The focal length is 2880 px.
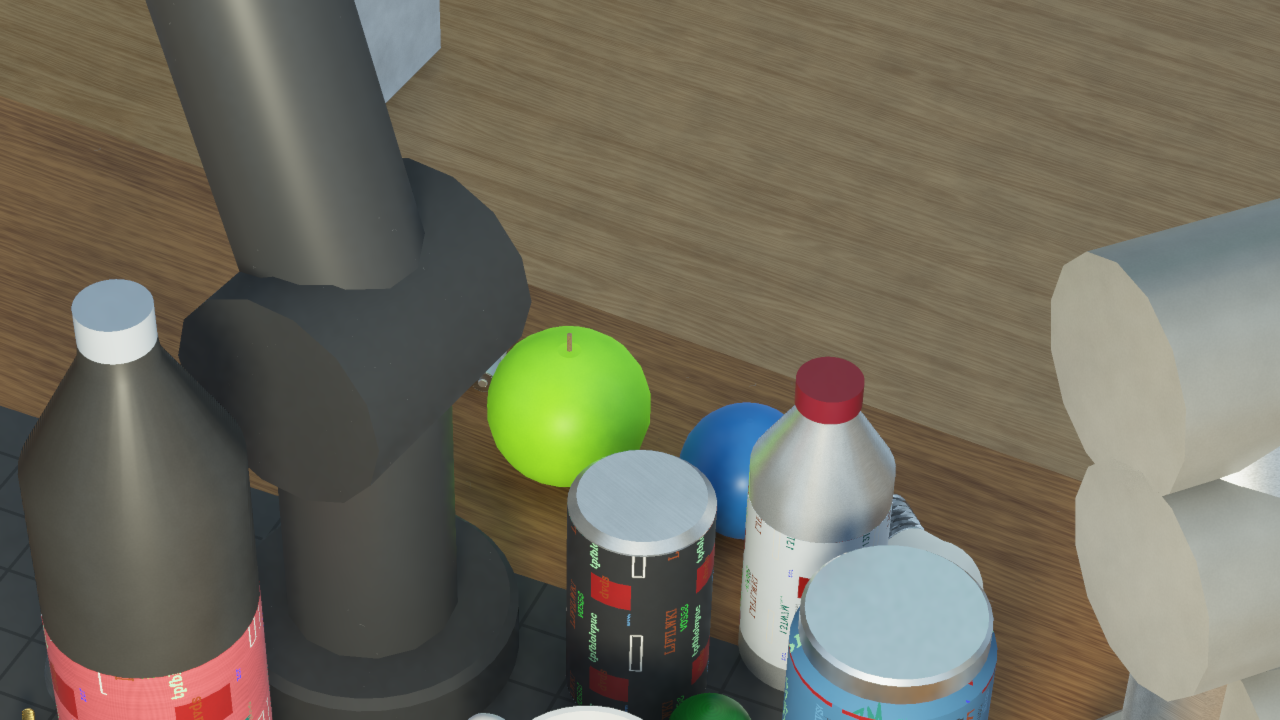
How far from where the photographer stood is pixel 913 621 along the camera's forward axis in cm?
120.5

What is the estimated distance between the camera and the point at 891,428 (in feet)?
4.868

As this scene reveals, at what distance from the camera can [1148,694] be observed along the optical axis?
118.2cm

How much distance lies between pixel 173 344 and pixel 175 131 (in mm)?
1382

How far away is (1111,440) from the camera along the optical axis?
111.9 cm

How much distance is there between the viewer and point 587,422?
139.7 cm

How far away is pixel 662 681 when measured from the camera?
4.271 feet

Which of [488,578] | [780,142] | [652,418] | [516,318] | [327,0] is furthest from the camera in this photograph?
[780,142]

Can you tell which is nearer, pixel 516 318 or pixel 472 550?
pixel 516 318

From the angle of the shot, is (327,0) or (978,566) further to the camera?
(978,566)

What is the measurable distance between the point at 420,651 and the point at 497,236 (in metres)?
0.209

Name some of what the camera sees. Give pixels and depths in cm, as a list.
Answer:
- jar (890, 640): 119.7 cm

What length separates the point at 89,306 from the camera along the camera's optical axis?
106.5cm

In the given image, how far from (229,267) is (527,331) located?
17.1cm

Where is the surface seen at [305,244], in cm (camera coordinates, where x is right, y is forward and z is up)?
(-13.5, 116.1, 4.7)

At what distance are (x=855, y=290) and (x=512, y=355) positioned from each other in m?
1.314

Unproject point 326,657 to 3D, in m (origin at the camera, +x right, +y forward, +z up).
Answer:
(-0.142, 1.308, -0.135)

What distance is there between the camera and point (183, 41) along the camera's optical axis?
44.06 inches
